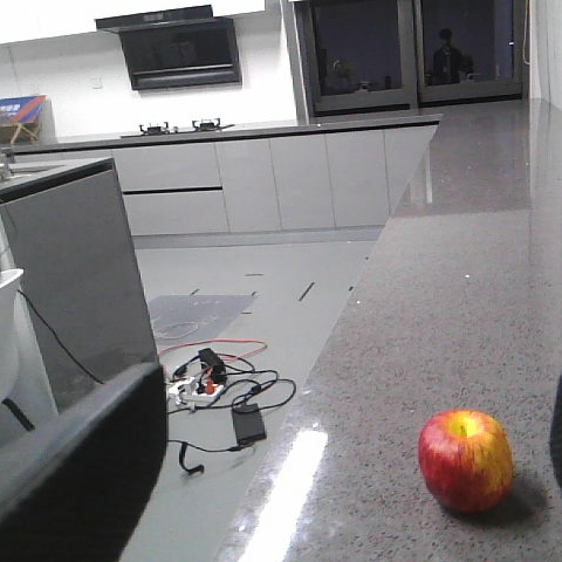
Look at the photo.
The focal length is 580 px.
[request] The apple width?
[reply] 0.067 m
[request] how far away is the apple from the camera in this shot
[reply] 0.416 m
